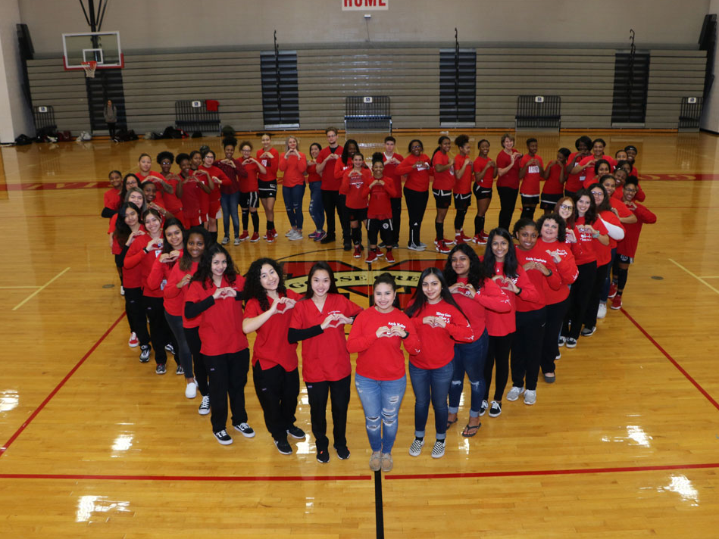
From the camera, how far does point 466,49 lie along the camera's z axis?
23027 mm

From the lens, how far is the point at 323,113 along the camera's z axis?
78.1 feet

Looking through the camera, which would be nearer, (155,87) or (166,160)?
(166,160)

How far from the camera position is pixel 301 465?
5.07 meters

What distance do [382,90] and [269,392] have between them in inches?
798

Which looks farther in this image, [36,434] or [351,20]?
[351,20]

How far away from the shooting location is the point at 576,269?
560cm

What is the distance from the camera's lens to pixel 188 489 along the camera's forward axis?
15.8ft

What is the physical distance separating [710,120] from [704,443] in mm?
21785

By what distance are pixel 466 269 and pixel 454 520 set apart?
1827 millimetres

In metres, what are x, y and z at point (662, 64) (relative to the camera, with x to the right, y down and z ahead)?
(10.84, -7.33, 22.81)

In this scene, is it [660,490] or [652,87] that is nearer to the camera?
[660,490]

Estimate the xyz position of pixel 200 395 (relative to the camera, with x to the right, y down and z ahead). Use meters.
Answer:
(-1.55, 1.23, 6.21)

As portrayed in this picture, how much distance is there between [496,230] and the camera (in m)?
5.09

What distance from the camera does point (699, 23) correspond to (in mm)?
22940

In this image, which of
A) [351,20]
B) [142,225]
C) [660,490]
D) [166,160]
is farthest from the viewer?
[351,20]

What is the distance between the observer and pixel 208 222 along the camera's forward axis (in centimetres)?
994

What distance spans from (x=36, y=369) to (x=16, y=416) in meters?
0.95

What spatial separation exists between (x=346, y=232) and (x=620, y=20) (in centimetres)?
1793

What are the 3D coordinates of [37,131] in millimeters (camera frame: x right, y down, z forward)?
(-12208, -5242, 24189)

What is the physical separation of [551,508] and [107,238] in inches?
359

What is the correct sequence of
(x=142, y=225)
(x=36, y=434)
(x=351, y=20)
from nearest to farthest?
(x=36, y=434) → (x=142, y=225) → (x=351, y=20)

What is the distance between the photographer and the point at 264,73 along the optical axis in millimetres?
23503
